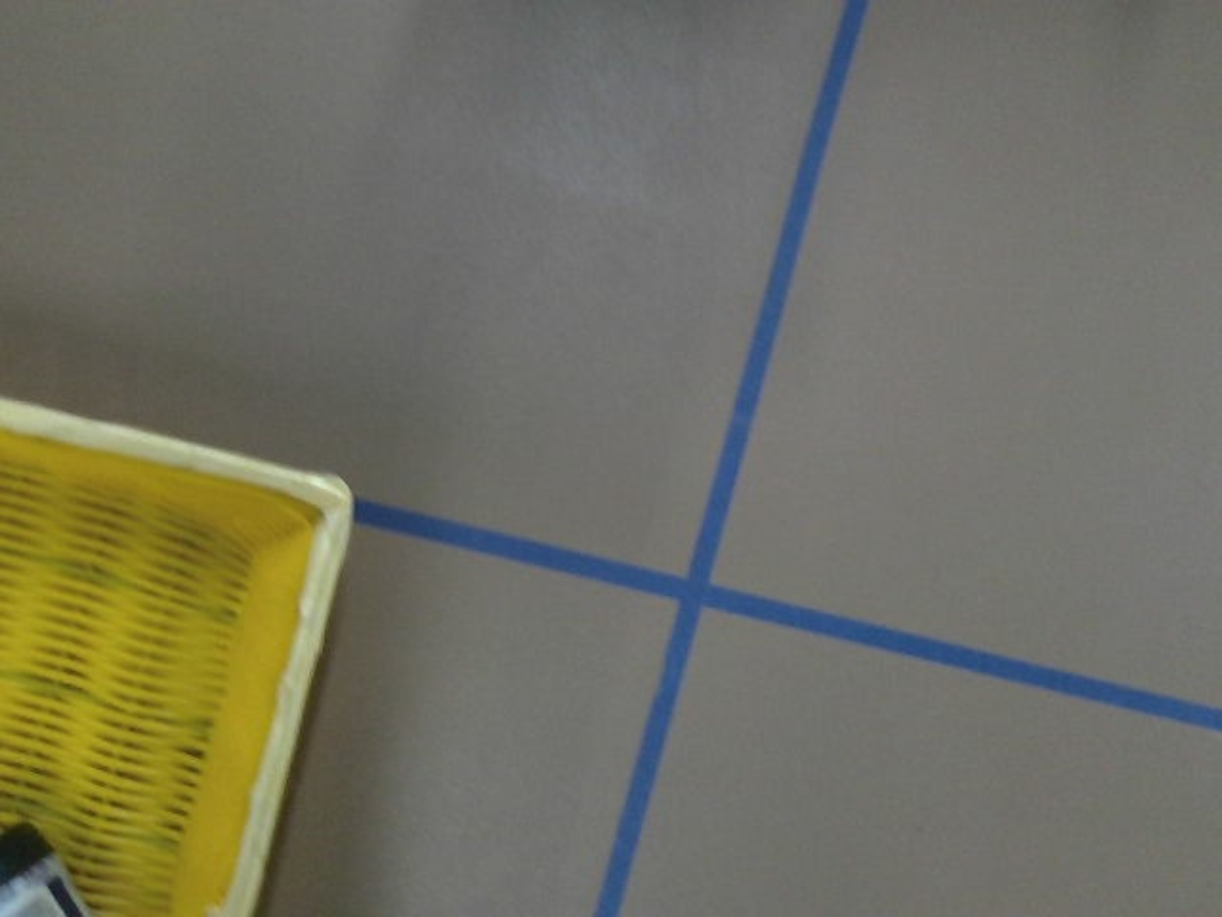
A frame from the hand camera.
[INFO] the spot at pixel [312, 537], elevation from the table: 7.3 centimeters
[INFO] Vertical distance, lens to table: 37.3 centimeters
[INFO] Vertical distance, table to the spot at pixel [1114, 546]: 0.0 centimeters
